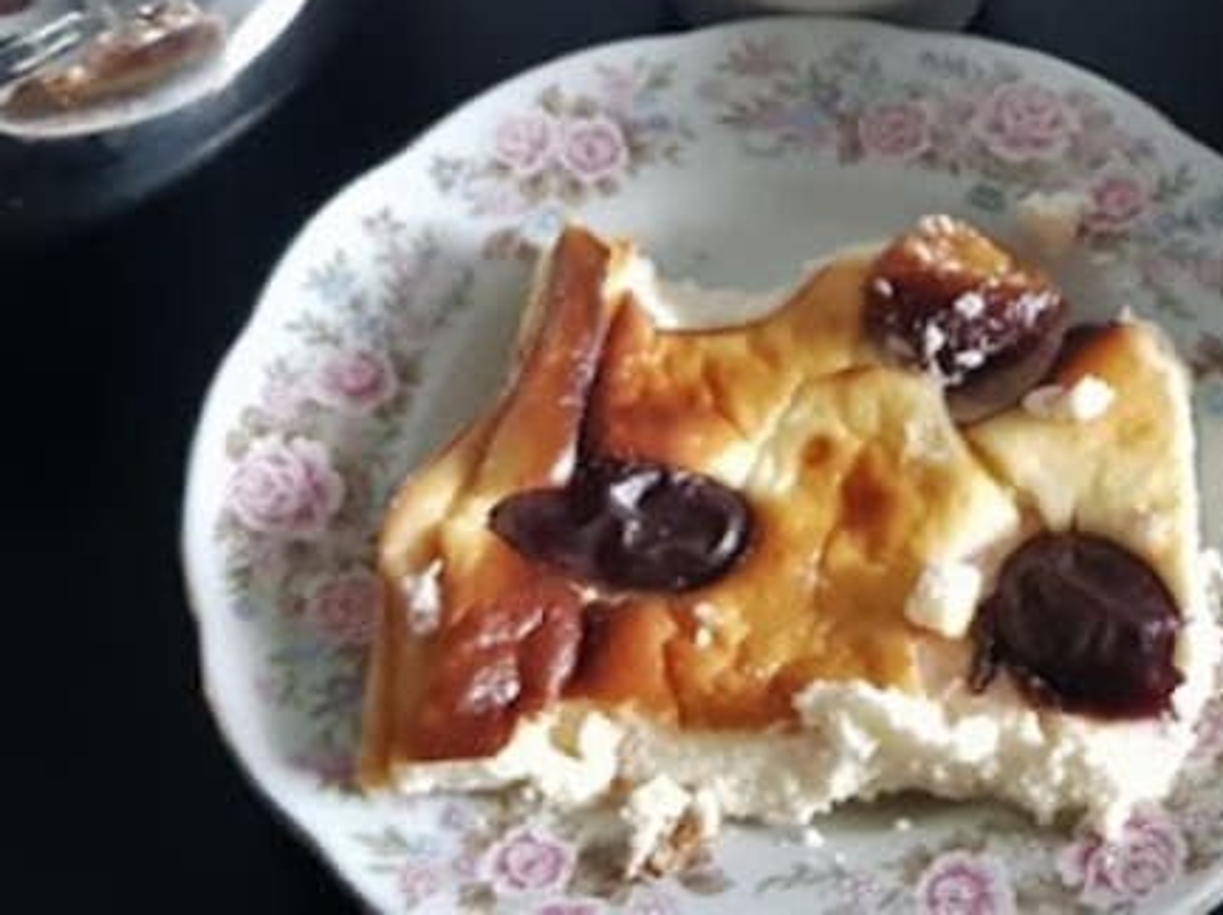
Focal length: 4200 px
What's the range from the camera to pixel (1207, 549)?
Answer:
The camera is 521 millimeters from pixel (1207, 549).
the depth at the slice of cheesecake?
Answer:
About 507 millimeters.
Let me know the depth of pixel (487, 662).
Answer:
Estimated at 496 millimeters.
